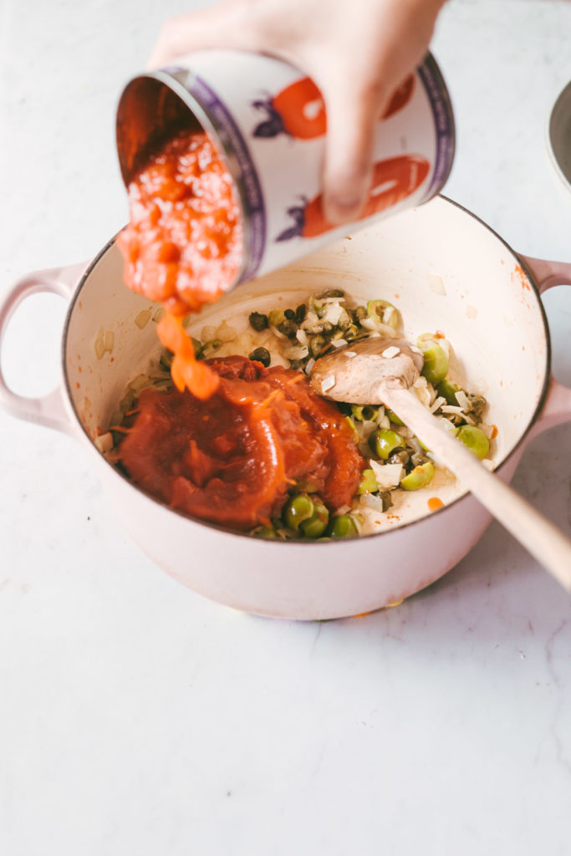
far object the metal can vs the tomato puree @ [241, 445] - The tomato puree.
the metal can - width - 8 centimetres.
the metal can length estimate - 14 centimetres.
